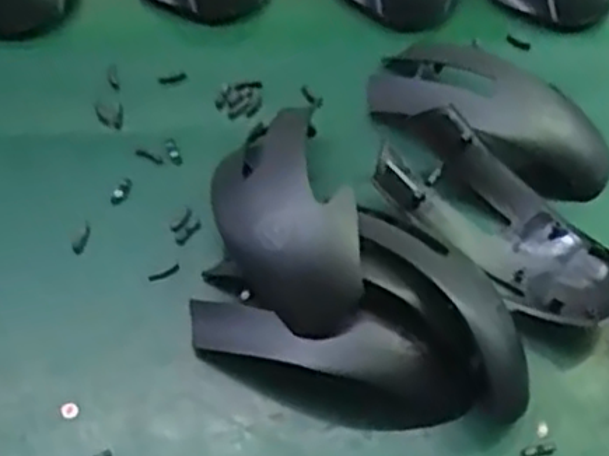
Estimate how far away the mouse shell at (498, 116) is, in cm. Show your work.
Endpoints: (383, 60), (608, 169)
Physical span ≈ 11.9 cm
Span in pixels = √((608 − 383)² + (169 − 60)²) = 250 px
Focal length ≈ 900 px
Depth = focal length × physical span ÷ span in pixels = 900 × 11.9 ÷ 250 = 42.8 cm
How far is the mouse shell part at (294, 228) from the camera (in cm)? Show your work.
Endpoints: (243, 145), (339, 331)
Physical span ≈ 8.3 cm
Span in pixels = √((339 − 243)² + (331 − 145)²) = 209 px
Depth = focal length × physical span ÷ span in pixels = 900 × 8.3 ÷ 209 = 35.7 cm
